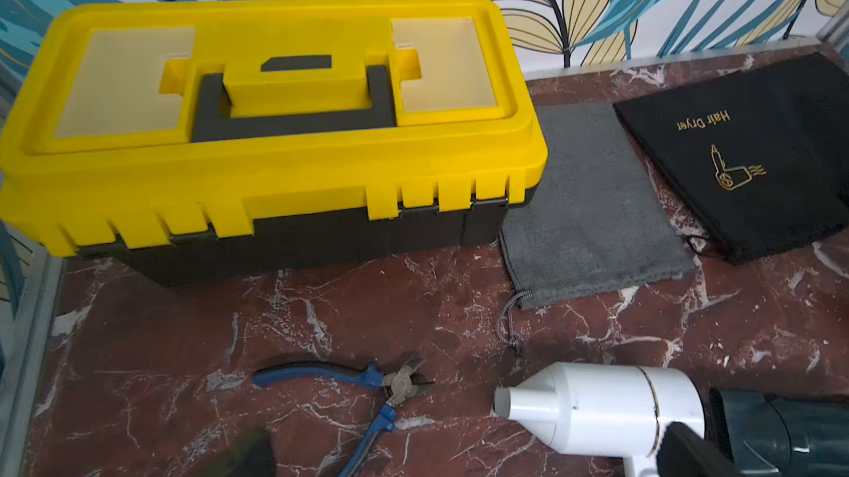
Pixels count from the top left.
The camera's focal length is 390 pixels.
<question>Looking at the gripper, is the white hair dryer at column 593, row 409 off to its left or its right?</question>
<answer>right</answer>
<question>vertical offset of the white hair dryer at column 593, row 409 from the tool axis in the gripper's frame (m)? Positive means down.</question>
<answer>0.172</answer>
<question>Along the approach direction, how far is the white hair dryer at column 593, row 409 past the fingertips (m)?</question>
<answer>0.144</answer>
